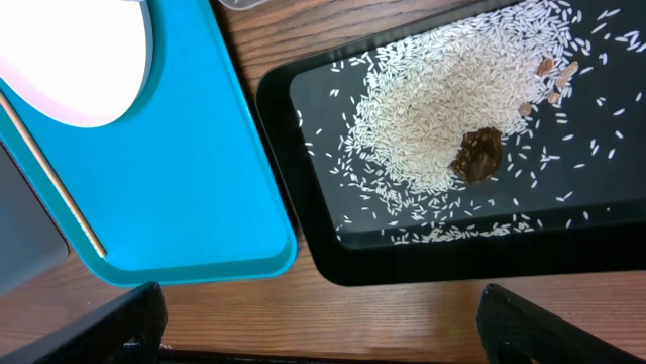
- how far left or right do the fingers have to go to be in line with the black tray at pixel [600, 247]
- From here, 8.0 in to the right.
- how far ahead of the gripper tips is the black tray along its axis
- Around 4.9 in forward.
